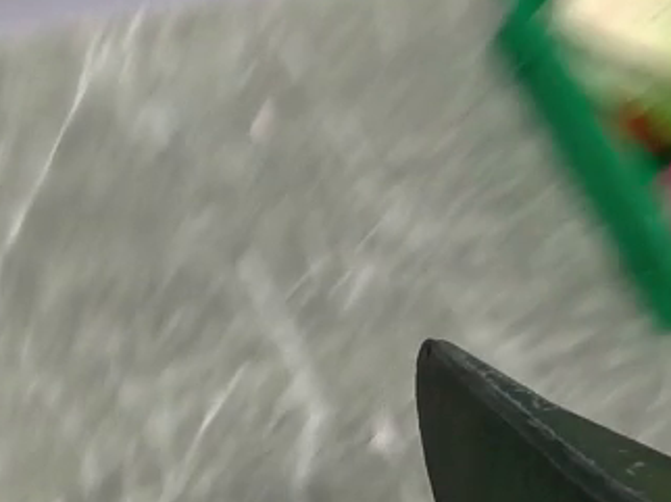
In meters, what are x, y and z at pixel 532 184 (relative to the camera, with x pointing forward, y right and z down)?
(0.533, 0.121, -0.042)

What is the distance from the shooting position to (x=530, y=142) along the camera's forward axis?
545mm

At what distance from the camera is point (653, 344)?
518mm

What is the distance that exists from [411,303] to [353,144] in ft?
0.337

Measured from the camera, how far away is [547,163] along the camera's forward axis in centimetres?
54.2

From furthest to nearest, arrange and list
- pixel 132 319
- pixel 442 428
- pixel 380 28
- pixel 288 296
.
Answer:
1. pixel 380 28
2. pixel 288 296
3. pixel 132 319
4. pixel 442 428

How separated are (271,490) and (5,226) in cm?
19.7

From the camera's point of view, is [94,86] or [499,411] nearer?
[499,411]

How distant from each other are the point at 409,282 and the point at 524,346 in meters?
0.076

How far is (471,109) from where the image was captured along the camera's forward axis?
0.540m

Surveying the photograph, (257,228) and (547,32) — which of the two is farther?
(547,32)

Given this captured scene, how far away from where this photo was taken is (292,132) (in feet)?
1.615

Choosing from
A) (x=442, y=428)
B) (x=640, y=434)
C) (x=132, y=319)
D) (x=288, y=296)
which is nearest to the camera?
(x=442, y=428)

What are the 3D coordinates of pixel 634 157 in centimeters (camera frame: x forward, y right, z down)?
(49.2, 16.8, -5.3)

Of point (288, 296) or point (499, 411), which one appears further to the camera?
point (288, 296)

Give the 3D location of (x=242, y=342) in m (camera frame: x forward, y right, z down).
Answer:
(0.436, -0.050, 0.049)

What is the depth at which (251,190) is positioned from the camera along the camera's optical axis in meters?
0.470

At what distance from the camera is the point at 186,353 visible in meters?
0.424

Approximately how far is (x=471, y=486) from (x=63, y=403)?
0.318m

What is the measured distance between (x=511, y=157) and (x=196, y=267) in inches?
8.60

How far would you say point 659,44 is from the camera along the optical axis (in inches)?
19.21

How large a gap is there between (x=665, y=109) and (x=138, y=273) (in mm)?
328

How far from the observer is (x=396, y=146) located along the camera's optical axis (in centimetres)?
51.2
